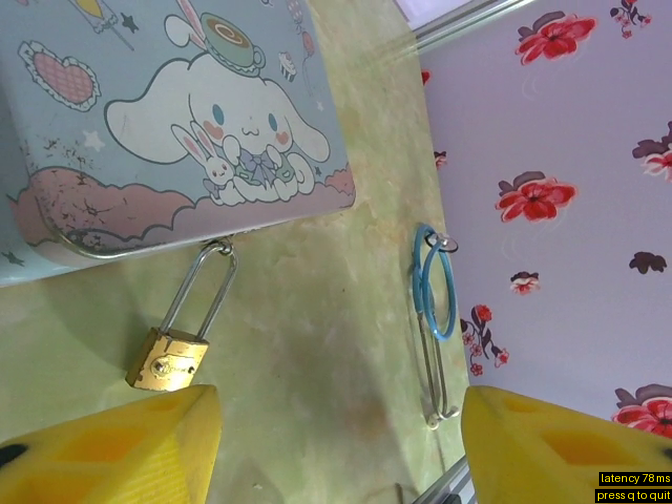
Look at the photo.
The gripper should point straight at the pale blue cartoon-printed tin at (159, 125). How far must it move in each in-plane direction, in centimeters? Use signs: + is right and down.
[-6.0, -4.3]
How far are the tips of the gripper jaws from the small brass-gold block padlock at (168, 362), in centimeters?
11.7
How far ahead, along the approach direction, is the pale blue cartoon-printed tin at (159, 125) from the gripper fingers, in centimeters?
6.8
